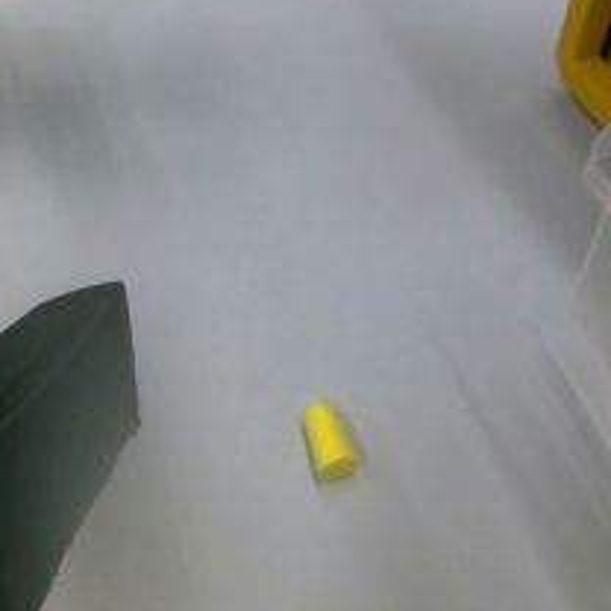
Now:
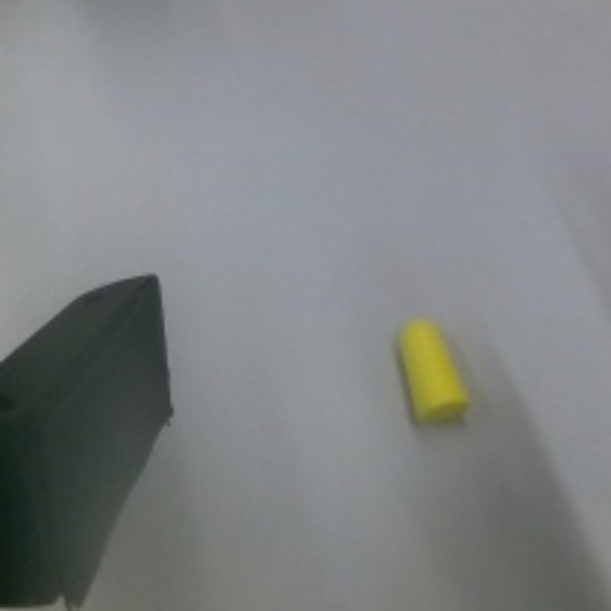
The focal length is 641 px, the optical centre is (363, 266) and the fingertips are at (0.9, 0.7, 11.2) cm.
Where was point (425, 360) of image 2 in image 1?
[323, 430]
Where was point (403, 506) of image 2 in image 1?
[310, 544]
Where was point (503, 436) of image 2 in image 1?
[385, 487]
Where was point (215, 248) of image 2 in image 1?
[159, 350]
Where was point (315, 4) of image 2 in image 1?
[236, 166]
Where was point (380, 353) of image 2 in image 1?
[289, 428]
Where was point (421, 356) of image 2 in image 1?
[320, 428]
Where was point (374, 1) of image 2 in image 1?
[281, 163]
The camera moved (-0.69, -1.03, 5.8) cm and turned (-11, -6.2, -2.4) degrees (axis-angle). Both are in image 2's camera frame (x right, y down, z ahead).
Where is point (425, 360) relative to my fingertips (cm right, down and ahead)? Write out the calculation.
Same point in image 1: (323, 430)
Lens distortion: small
With the camera's turn undone = (323, 430) rotated by (11, 6.2, 2.4) degrees = (389, 303)
Disparity in y = 303 - 360 = -57 px
Pixels from centre = 303 - 266 = 37 px
Depth = (focal length * move down - pixels from centre * move ahead) / disparity = (641 * (-1.03) - 37 * 5.8) / (-57) = (-660.23 - 214.6) / (-57) = -874.83 / (-57) = 15.3 cm
Right of the camera = (x - centre x) * depth / focal length = (425 - 363) * 15.3 / 641 = 1.5 cm
Down from the camera = (y - centre y) * depth / focal length = (360 - 266) * 15.3 / 641 = 2.2 cm
From the fingertips = (right, down, depth) - fingertips = (1.5, 2.2, 15.3) - (0.9, 0.7, 11.2) = (0.6, 1.5, 4.1) cm
Between the fingers? no
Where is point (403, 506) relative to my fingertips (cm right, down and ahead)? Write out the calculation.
Same point in image 1: (310, 544)
Lens distortion: small
With the camera's turn undone = (310, 544) rotated by (11, 6.2, 2.4) degrees = (372, 406)
Disparity in y = 406 - 506 = -100 px
Pixels from centre = 406 - 266 = 140 px
Depth = (focal length * move down - pixels from centre * move ahead) / disparity = (641 * (-1.03) - 140 * 5.8) / (-100) = (-660.23 - 812) / (-100) = -1472.23 / (-100) = 14.7 cm
Right of the camera = (x - centre x) * depth / focal length = (403 - 363) * 14.7 / 641 = 0.9 cm
Down from the camera = (y - centre y) * depth / focal length = (506 - 266) * 14.7 / 641 = 5.5 cm
From the fingertips = (right, down, depth) - fingertips = (0.9, 5.5, 14.7) - (0.9, 0.7, 11.2) = (0.0, 4.8, 3.5) cm
Between the fingers? no
